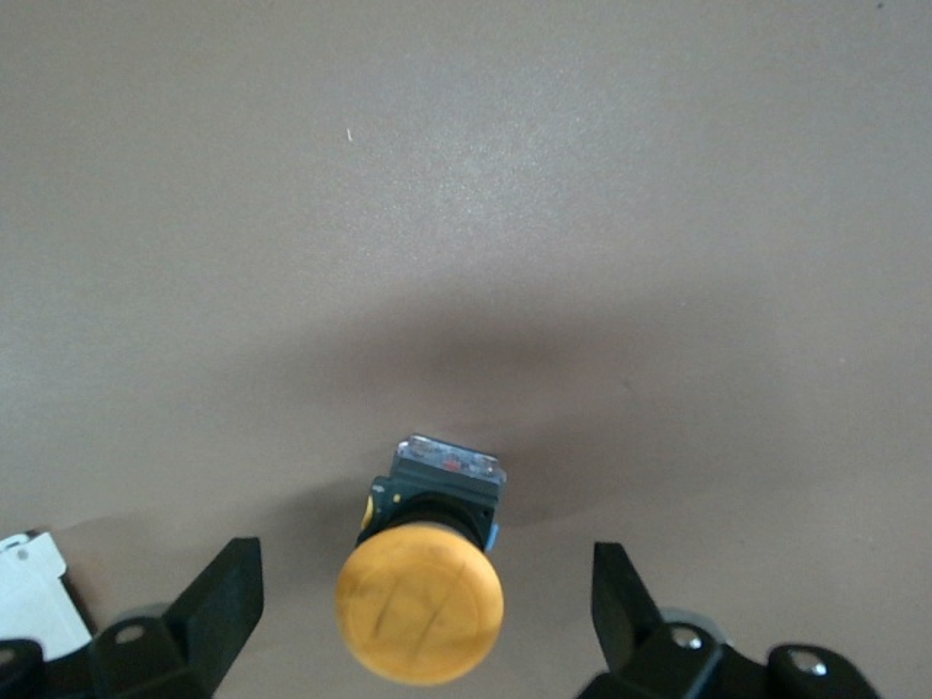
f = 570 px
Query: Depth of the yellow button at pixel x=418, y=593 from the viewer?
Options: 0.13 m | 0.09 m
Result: 0.13 m
